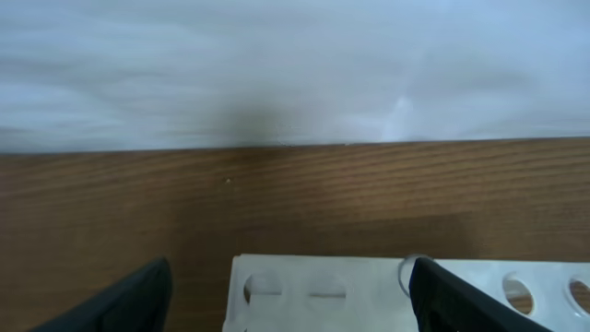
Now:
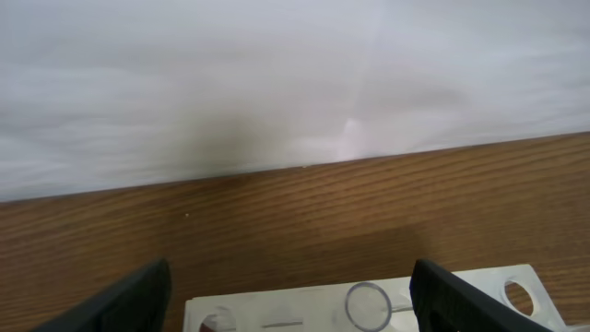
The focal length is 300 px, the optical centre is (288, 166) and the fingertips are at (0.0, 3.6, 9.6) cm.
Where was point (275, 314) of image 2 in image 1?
[320, 282]
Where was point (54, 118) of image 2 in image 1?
[111, 74]
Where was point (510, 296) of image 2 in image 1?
[574, 293]
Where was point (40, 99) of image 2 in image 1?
[100, 53]
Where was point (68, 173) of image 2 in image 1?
[119, 130]
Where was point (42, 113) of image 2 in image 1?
[101, 68]
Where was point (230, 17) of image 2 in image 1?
out of view
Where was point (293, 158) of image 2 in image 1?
[336, 134]
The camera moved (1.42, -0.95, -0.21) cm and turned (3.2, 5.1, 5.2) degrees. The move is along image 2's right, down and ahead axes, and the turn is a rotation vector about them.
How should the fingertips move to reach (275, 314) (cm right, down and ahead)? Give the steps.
Match in image 1: (320, 282)
Lens distortion: small
With the camera's turn undone = (320, 282) rotated by (-3.2, -5.1, -5.2) degrees = (305, 299)
Disparity in x = 305 − 275 = 30 px
Pixels from centre = 305 − 288 = 17 px
Depth = (focal length × move right − pixels from centre × move ahead) / disparity = (300 × 1.42 − 17 × (-0.21)) / 30 = (426 − (-3.57)) / 30 = 429.57 / 30 = 14.3 cm
Right of the camera = (x − centre x) × depth / focal length = (275 − 288) × 14.3 / 300 = -0.6 cm
Down from the camera = (y − centre y) × depth / focal length = (314 − 166) × 14.3 / 300 = 7.1 cm
Offset = (right, down, depth) − fingertips = (-0.6, 7.1, 14.3) − (0.0, 3.6, 9.6) = (-0.6, 3.5, 4.7) cm
If I closed now, would that point be between the fingertips? no
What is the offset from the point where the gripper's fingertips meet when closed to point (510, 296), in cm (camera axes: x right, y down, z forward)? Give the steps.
Match in image 1: (574, 293)
Lens distortion: small
With the camera's turn undone = (574, 293) rotated by (-3.2, -5.1, -5.2) degrees = (542, 278)
Disparity in x = 542 − 510 = 32 px
Pixels from centre = 542 − 288 = 254 px
Depth = (focal length × move right − pixels from centre × move ahead) / disparity = (300 × 1.42 − 254 × (-0.21)) / 32 = (426 − (-53.34)) / 32 = 479.34 / 32 = 15.0 cm
Right of the camera = (x − centre x) × depth / focal length = (510 − 288) × 15.0 / 300 = 11.1 cm
Down from the camera = (y − centre y) × depth / focal length = (296 − 166) × 15.0 / 300 = 6.5 cm
Offset = (right, down, depth) − fingertips = (11.1, 6.5, 15.0) − (0.0, 3.6, 9.6) = (11.1, 2.9, 5.4) cm
If I closed now, would that point be between the fingertips? no
